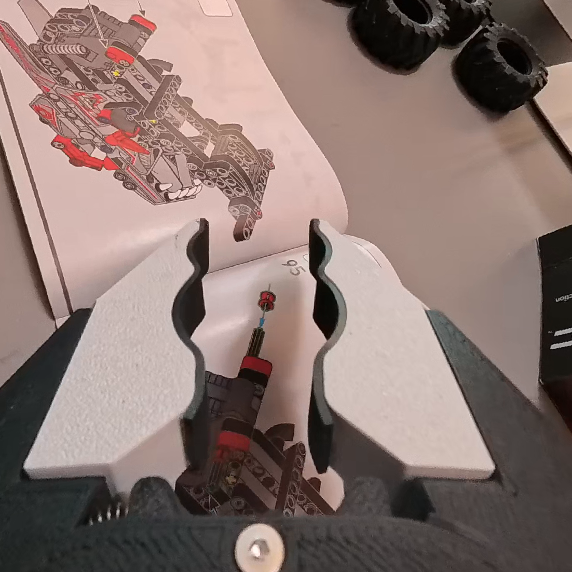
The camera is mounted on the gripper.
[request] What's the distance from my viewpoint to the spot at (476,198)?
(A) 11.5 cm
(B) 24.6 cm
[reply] B
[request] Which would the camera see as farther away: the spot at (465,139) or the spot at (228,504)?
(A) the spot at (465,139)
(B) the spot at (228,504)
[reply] A
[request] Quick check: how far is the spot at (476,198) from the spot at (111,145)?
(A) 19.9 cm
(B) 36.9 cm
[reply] A
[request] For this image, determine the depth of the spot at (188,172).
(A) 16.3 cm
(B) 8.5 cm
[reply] A
